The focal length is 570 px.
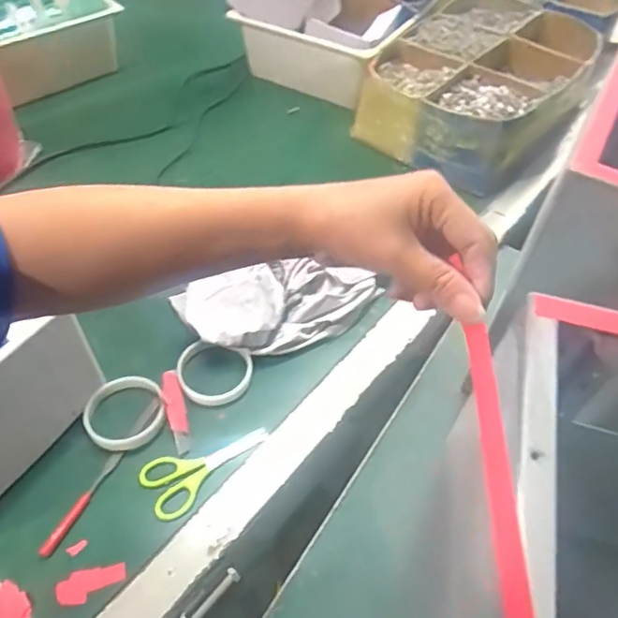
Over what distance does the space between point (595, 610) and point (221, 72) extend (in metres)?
1.02

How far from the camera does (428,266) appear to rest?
279 millimetres

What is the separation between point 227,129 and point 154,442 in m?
0.63

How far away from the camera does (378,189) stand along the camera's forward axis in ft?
0.95

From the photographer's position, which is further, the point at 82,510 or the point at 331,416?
the point at 331,416

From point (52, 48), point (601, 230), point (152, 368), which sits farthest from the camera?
point (52, 48)

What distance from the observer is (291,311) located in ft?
2.21

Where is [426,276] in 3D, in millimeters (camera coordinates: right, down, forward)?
(58, -16, 281)

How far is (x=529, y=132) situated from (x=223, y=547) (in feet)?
2.33

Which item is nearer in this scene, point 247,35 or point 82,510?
point 82,510

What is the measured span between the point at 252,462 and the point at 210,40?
849 millimetres

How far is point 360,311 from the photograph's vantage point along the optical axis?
699 mm

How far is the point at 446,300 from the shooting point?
0.923 feet

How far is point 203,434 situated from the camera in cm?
59.7

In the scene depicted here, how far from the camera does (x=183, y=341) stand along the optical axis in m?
0.71

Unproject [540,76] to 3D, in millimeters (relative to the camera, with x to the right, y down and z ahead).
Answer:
(390, -392, 952)

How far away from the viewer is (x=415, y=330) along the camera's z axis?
0.69 meters

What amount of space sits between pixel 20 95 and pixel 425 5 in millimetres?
779

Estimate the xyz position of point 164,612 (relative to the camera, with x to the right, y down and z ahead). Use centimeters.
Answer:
(-12.4, 26.1, 48.7)

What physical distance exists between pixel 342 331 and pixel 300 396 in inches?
3.99

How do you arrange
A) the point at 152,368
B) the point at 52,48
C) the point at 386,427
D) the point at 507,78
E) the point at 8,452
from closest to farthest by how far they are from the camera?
the point at 8,452 < the point at 386,427 < the point at 152,368 < the point at 507,78 < the point at 52,48

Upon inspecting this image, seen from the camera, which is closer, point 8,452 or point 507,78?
point 8,452

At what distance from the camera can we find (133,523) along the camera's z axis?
21.21 inches
